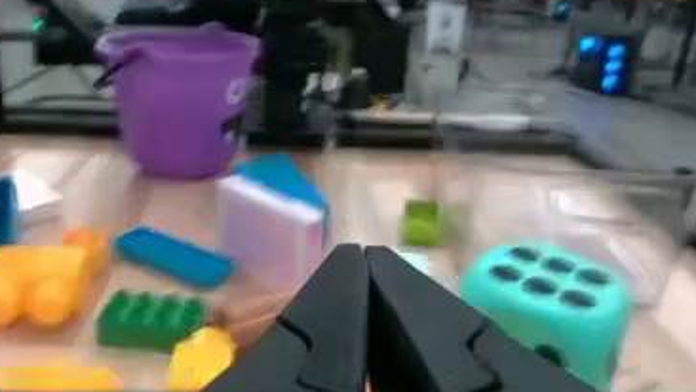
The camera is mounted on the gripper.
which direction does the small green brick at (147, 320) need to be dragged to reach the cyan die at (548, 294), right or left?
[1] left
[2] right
2
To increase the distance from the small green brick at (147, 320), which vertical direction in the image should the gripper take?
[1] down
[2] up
2
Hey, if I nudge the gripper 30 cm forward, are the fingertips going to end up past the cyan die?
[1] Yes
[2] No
1
